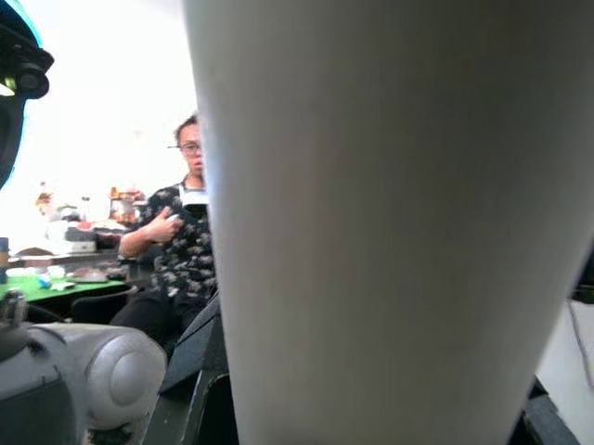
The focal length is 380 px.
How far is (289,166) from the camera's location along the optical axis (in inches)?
1.74

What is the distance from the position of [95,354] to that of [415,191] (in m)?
0.289

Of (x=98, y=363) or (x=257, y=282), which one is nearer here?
(x=257, y=282)

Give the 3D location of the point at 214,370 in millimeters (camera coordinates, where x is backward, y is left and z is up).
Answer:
(-65, 14, -26)

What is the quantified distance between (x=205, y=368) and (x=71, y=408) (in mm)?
227

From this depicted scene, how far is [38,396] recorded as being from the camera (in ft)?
0.709

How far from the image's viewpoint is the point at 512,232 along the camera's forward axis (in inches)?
1.71

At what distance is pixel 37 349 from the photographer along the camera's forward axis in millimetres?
232

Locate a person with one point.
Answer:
[180,241]

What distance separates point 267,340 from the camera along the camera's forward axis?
0.056 m

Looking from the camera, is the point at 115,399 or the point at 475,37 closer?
the point at 475,37

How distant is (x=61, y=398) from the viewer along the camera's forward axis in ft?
0.744

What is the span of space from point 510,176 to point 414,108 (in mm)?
13

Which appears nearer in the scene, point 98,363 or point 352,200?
point 352,200

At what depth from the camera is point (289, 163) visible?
0.044m

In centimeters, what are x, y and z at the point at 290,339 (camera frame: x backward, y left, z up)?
(-5.3, 0.1, -1.7)

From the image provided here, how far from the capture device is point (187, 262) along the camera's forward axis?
1277 mm
